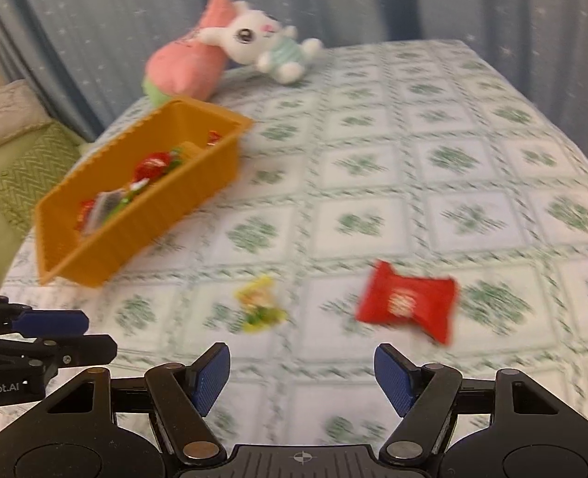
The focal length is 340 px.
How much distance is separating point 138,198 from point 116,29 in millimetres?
971

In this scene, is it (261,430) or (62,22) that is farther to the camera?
(62,22)

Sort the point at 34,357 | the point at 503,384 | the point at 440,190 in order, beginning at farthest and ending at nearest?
1. the point at 440,190
2. the point at 34,357
3. the point at 503,384

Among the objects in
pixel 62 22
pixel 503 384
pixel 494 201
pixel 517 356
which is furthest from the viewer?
pixel 62 22

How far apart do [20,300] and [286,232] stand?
15.17 inches

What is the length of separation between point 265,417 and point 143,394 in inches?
5.82

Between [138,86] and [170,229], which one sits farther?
[138,86]

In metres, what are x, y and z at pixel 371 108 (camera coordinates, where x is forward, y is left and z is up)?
(0.430, -0.101, 0.174)

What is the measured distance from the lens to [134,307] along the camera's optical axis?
301mm

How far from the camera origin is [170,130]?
0.47 m

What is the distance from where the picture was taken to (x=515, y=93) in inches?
15.33

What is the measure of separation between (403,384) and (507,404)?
1.47 inches

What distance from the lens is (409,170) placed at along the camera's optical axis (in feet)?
1.09

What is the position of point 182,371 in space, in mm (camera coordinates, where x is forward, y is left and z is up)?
(92, 33, -38)

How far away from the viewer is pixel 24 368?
0.378 ft

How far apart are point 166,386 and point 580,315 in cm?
26.0

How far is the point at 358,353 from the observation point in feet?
0.72

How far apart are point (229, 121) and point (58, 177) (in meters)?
1.11

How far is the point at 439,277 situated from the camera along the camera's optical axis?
24.1cm

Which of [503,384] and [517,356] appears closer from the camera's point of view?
[503,384]

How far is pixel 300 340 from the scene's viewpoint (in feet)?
0.78

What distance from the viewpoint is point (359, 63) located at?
564 mm

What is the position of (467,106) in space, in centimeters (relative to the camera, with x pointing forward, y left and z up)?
(38.9, -22.2, 17.7)
